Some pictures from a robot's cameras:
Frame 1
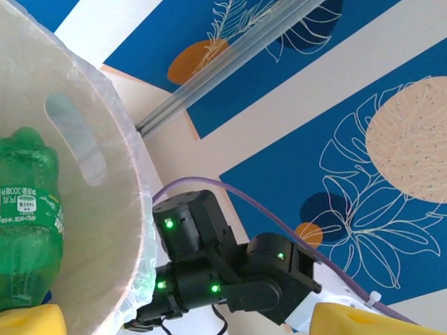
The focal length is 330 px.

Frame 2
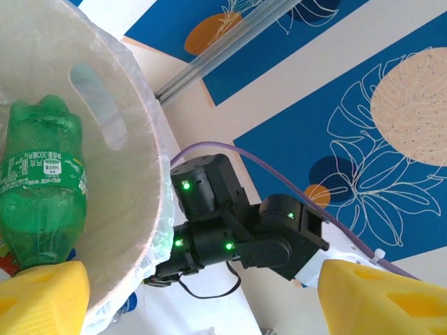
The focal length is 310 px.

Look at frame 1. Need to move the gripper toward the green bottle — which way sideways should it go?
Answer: Left
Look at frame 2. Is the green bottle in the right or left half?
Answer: Left
